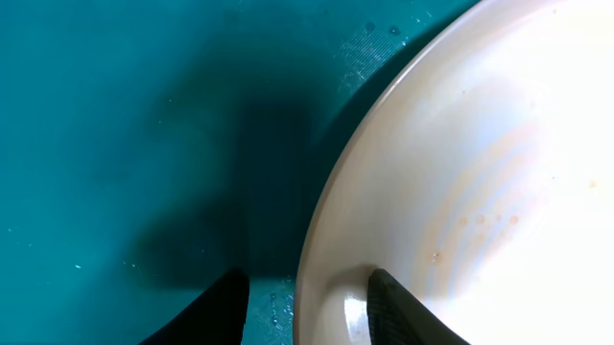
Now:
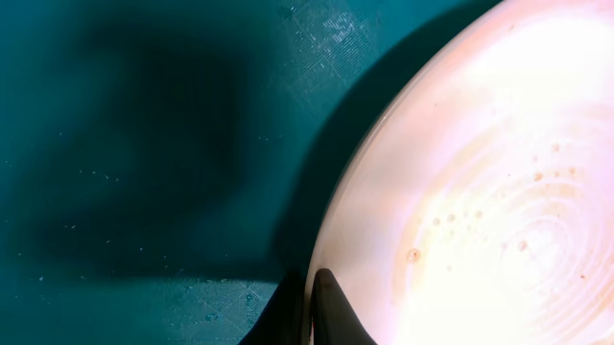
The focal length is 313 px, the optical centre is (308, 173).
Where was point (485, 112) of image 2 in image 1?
[459, 93]
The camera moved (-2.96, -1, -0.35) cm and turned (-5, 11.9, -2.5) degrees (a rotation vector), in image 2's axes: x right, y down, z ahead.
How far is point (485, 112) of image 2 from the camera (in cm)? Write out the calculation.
In image 1: (459, 93)
Lens distortion: small
Without the rotation = (459, 93) rotated by (5, -11.9, 2.5) degrees = (391, 75)
Disparity in x = 391 - 485 = -94 px
Pixels from centre = 391 - 308 = 83 px
Depth = (focal length * move right - pixels from centre * move ahead) / disparity = (313 * (-2.96) - 83 * (-0.35)) / (-94) = (-926.48 - (-29.05)) / (-94) = -897.43 / (-94) = 9.5 cm
